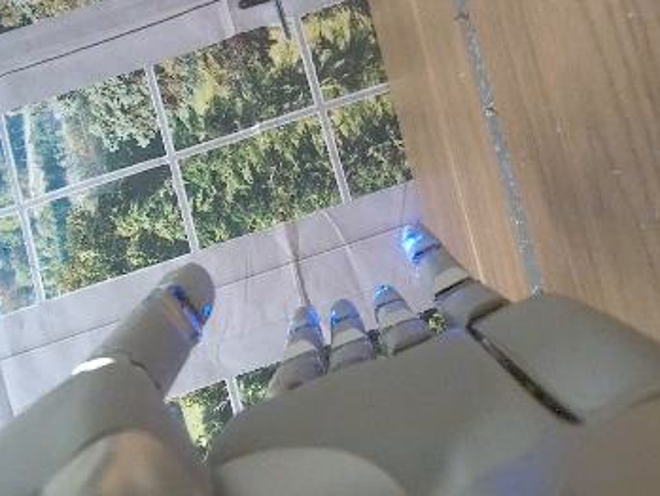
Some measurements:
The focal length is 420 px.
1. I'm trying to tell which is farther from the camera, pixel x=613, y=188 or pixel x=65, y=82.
Pixel x=65, y=82.
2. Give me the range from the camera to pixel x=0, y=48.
55.6 cm.
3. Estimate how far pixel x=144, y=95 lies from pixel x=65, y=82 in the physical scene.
10.4 cm.
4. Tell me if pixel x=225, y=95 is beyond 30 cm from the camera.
Yep.
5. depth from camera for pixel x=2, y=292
52.2 cm.
